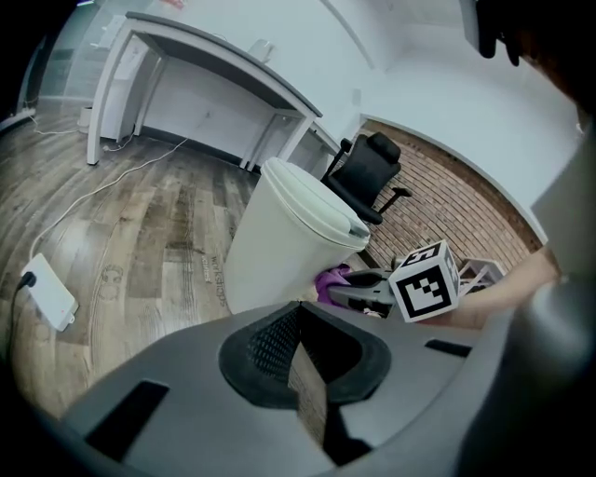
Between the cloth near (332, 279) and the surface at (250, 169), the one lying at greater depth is the surface at (250, 169).
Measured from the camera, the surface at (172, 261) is 14 inches away.
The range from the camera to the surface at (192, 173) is 30 inches.
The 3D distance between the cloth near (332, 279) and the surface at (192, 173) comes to 41 inches.
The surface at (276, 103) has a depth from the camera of 38 inches.
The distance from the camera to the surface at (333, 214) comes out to 7 inches.
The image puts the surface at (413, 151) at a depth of 44 inches.
